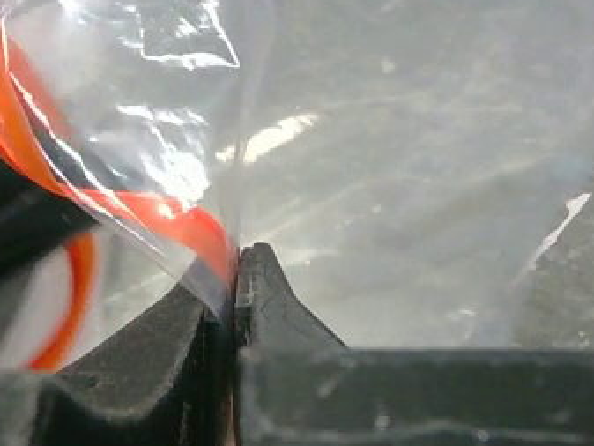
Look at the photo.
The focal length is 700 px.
Next: the point at [207, 364] or the point at [390, 240], which is closer to the camera?
the point at [207, 364]

If you stretched a string from the point at [207, 364] straight to the point at [399, 189], how long would it be, in cm? A rough figure will do.
42 cm

Find the real distance, not the image one, between the point at [446, 219] and the point at [390, 240]. Give it in cm. A rough figure will do.
4 cm

I want to know how far the point at [110, 293] is from the camera. Give it in cm. A rough figure will do.
46 cm

Along the viewing direction, how far away is the point at [504, 247], in cm? A rough figure will do.
47 cm

Is the point at [399, 189] more than 110 cm from where the picture was taken?
no

